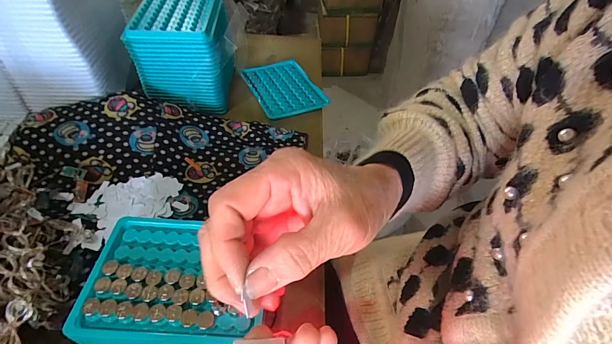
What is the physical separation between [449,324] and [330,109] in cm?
145.6

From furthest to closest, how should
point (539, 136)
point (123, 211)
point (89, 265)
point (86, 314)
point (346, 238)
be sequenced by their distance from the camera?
point (123, 211) > point (89, 265) > point (86, 314) > point (539, 136) > point (346, 238)

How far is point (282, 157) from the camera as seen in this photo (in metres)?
0.173

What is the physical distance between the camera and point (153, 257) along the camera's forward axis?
0.261 m

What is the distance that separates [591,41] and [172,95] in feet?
1.313

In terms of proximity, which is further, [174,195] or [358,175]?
[174,195]

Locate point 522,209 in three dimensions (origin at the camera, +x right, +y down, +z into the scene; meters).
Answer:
(0.117, 0.020, 0.178)

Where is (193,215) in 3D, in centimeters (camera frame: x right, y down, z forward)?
(-11.0, 4.3, 31.8)

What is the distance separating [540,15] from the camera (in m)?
0.241

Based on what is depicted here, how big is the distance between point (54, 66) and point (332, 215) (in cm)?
35.8

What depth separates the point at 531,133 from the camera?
203mm

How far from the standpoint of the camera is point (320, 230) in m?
0.163

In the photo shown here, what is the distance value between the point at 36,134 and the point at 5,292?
17.4cm

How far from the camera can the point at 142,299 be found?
0.764ft

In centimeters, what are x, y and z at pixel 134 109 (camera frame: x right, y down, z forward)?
(-18.9, -6.9, 36.1)

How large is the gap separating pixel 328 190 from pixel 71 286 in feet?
0.779

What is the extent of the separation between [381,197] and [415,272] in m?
0.163

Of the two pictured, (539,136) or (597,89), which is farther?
(539,136)

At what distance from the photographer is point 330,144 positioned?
3.763 feet

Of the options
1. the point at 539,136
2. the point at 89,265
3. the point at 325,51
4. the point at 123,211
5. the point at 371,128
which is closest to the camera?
the point at 539,136

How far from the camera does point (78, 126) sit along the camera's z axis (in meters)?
0.342

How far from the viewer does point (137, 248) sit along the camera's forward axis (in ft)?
0.871

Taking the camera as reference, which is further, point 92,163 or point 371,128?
point 371,128
